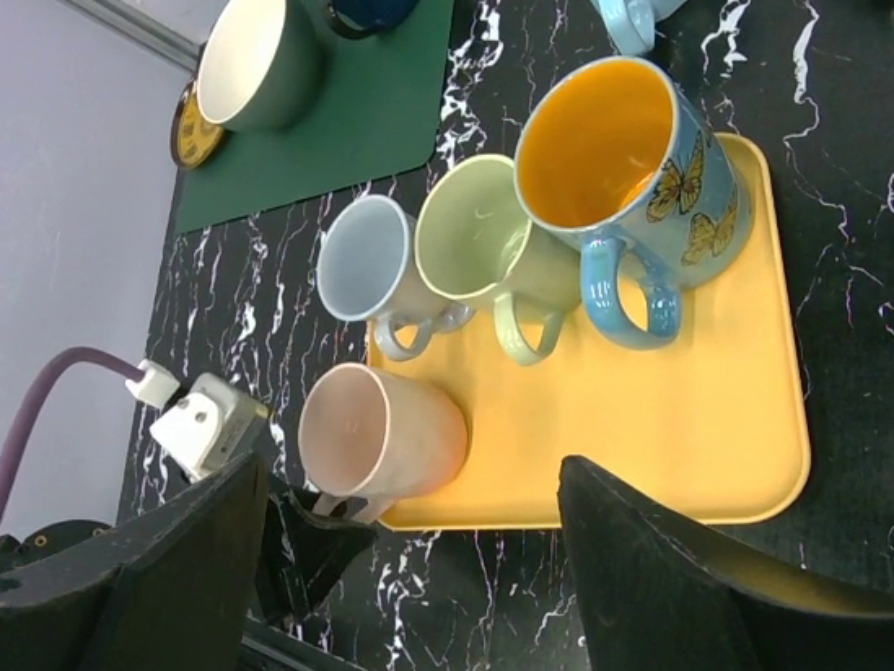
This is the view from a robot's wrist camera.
Width-wise, the light blue mug at (627,175) comes in at 8.2 cm.
The actual length of the light blue mug at (627,175) is close to 13.1 cm.
The camera is separated from the light blue mug at (627,175) by 37.3 cm.
Looking through the camera, the yellow tray is about 35.3 cm away.
Measured in 3D, the distance from the green mug at (482,256) to the light blue mug at (627,175) is 10.8 cm.
